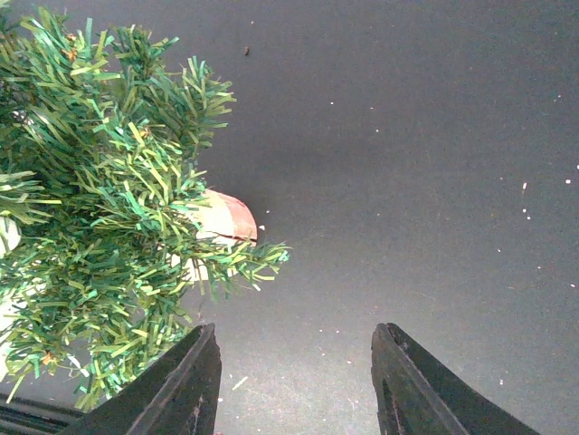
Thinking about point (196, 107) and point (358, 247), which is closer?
point (196, 107)

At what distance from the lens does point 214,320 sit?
0.39 m

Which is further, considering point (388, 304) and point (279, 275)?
point (279, 275)

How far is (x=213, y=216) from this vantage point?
1.054 feet

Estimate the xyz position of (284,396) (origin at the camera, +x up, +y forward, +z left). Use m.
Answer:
(-0.179, 0.355, 0.001)

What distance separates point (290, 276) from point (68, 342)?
0.784ft

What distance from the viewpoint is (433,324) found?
31.2 centimetres

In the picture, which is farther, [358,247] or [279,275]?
[279,275]

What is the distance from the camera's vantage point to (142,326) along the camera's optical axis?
0.559 feet

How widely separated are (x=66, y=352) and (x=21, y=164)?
95 mm

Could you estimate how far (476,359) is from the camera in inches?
11.68

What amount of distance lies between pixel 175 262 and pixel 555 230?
0.29 m

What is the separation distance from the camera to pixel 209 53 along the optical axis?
1.440ft

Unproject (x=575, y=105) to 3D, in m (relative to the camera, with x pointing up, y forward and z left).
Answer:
(0.093, 0.290, -0.240)

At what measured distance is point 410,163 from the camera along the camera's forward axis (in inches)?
13.16

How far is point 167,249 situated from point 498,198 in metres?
0.27

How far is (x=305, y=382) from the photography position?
1.144 feet

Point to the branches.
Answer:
[99, 199]
